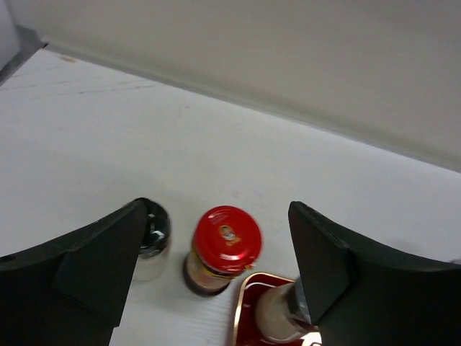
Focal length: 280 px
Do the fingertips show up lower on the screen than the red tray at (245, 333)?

No

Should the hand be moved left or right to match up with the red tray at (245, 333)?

Right

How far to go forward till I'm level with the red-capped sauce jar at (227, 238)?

4.1cm

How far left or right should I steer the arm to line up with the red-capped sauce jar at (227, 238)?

Right by 0.7cm

